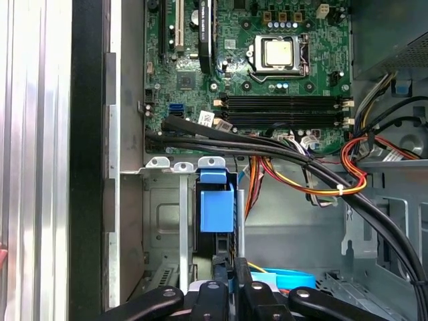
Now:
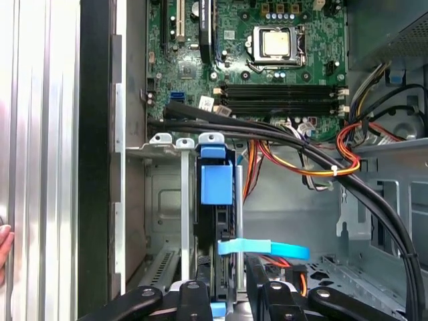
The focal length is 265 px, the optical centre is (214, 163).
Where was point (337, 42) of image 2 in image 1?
[341, 51]
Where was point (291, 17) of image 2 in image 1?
[294, 25]
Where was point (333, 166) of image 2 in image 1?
[339, 185]
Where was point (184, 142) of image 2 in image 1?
[183, 166]
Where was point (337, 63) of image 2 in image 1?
[341, 73]
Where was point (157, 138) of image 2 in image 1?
[154, 161]
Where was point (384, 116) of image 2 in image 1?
[390, 127]
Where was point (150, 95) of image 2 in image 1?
[148, 107]
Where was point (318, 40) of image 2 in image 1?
[322, 49]
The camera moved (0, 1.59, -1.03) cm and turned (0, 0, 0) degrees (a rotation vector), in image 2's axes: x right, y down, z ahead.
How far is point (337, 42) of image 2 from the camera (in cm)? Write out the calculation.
Same point in image 1: (341, 51)
Lens distortion: small
With the camera's turn undone = (341, 51) rotated by (0, 0, 0) degrees = (341, 51)
Parallax in y = 51 - 42 = 9 px, too small to triangulate
Estimated depth ≈ 32.7 cm
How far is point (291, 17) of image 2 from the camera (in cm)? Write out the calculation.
Same point in image 1: (294, 25)
Lens distortion: small
With the camera's turn undone = (294, 25) rotated by (0, 0, 0) degrees = (294, 25)
Parallax in y = 25 - 17 = 8 px, too small to triangulate
Estimated depth ≈ 32.1 cm
